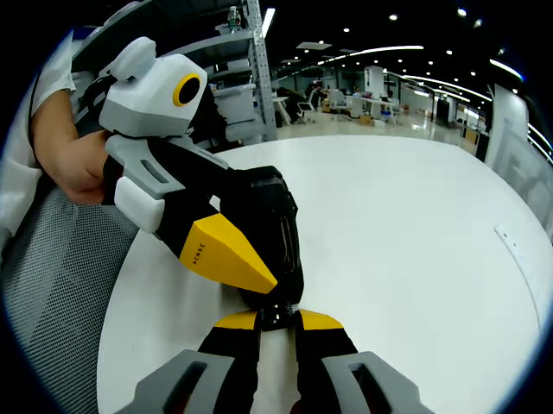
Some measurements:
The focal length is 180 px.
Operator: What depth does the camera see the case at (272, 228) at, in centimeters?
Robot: 11.2 centimeters
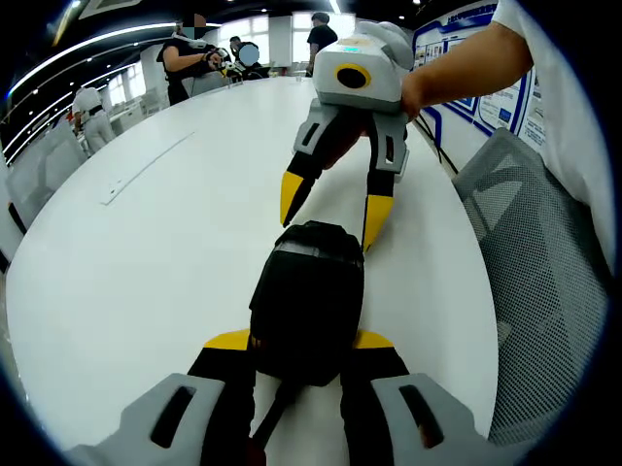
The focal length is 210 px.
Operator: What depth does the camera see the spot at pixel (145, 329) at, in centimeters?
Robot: 12.6 centimeters
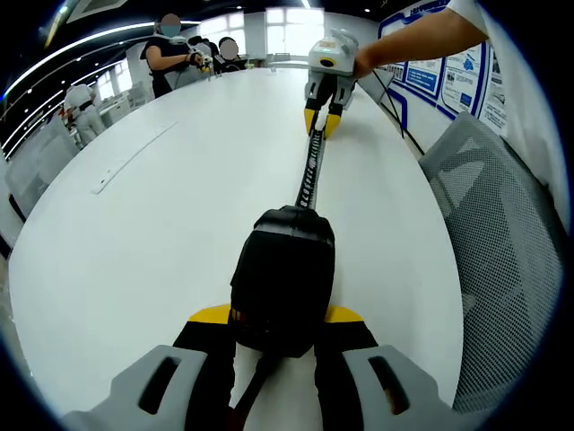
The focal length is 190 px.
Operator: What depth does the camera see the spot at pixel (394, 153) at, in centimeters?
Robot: 30.5 centimeters
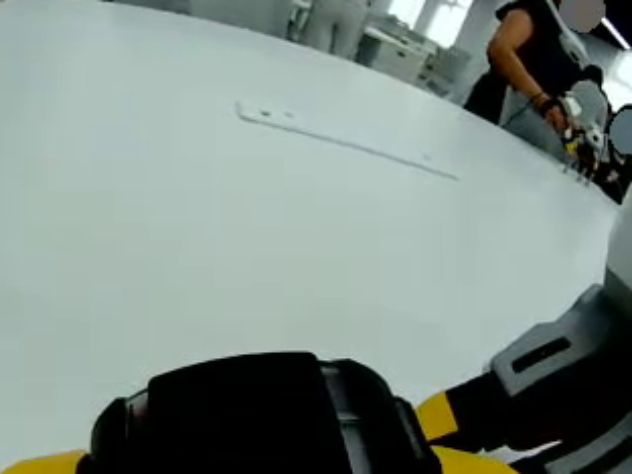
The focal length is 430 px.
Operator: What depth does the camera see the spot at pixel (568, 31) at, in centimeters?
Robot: 126.0 centimeters
